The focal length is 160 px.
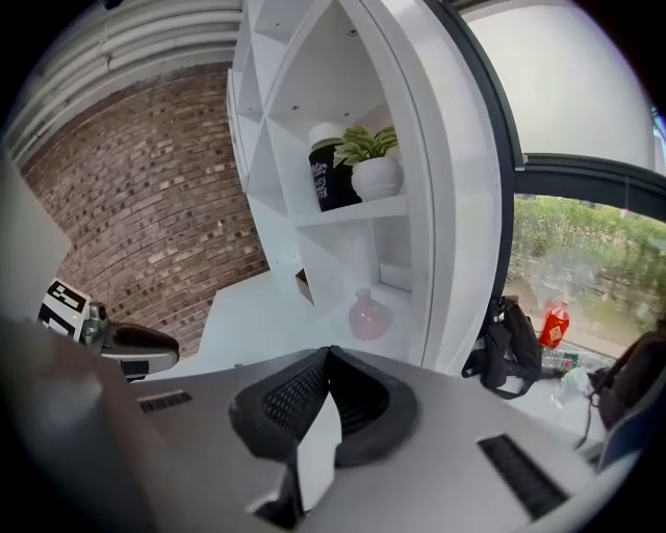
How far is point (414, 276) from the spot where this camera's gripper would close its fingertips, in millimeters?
86

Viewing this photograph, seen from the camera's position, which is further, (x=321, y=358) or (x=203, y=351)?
(x=203, y=351)

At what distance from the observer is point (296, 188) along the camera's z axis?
0.29m

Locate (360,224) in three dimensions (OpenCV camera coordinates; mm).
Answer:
(70, -117, 394)

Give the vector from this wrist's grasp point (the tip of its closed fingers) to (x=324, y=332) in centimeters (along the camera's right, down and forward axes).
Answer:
(-1.4, 9.1, 23.6)

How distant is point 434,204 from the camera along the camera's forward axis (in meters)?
0.09

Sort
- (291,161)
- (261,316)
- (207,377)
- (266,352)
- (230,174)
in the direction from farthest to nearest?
1. (230,174)
2. (261,316)
3. (266,352)
4. (291,161)
5. (207,377)

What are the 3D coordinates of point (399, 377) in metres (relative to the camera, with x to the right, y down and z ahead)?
(0.033, 0.055, 0.067)

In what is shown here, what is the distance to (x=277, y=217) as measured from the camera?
900 mm

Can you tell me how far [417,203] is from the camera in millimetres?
92

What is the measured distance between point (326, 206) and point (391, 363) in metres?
0.25

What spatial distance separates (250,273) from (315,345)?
0.88 m

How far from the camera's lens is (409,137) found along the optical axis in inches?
3.01

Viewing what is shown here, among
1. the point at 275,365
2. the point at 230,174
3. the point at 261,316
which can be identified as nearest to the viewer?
the point at 275,365

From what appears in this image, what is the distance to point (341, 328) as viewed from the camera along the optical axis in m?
0.34

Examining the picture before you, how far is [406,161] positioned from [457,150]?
3.9 centimetres

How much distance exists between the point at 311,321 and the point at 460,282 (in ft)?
1.15

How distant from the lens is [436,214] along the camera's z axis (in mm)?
87

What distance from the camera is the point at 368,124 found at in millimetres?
295

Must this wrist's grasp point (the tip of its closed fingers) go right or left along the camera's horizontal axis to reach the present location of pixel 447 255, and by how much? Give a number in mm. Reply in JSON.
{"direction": "right", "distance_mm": 84}

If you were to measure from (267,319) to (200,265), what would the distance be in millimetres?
760

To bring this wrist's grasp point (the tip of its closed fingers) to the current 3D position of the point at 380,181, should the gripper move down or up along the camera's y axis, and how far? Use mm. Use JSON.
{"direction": "up", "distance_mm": 143}

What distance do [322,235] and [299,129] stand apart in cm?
23.8

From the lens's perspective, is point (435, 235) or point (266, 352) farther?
point (266, 352)

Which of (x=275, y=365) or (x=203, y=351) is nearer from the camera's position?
(x=275, y=365)

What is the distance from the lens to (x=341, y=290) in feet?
1.33

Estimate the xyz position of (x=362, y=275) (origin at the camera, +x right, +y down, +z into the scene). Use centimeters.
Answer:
(8.2, 1.6, 43.4)
